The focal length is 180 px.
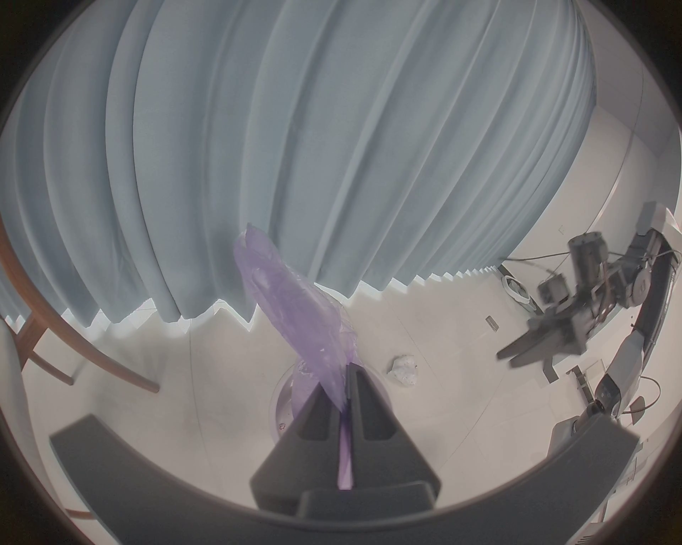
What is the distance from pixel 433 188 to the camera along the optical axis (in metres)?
0.534

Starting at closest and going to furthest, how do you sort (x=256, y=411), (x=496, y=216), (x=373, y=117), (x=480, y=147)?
(x=373, y=117)
(x=256, y=411)
(x=480, y=147)
(x=496, y=216)

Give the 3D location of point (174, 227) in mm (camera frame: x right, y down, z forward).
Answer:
(-329, -90, 282)

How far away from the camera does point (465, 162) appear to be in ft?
1.489

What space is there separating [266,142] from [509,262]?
2904mm

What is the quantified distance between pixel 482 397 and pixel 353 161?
1049 millimetres

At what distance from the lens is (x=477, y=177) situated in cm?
56.9

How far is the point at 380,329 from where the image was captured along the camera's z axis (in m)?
0.724

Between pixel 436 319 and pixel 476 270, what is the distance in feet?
3.820

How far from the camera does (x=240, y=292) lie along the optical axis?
459mm

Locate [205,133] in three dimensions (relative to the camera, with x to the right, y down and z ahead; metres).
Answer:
(-0.251, -0.260, 0.243)

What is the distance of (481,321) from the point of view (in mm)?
1011

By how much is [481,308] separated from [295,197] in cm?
141.4

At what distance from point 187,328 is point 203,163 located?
0.475 meters

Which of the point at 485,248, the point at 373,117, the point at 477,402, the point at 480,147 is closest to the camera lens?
the point at 373,117

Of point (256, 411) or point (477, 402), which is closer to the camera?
point (256, 411)

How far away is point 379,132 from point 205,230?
495 mm

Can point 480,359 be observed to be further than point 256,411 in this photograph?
Yes

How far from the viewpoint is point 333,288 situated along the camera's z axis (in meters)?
0.747

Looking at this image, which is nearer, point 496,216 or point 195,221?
point 195,221

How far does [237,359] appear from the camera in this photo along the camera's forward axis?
0.462m

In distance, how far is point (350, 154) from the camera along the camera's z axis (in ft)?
1.084

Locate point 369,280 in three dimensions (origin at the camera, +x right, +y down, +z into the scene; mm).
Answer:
(133, 35, 821)
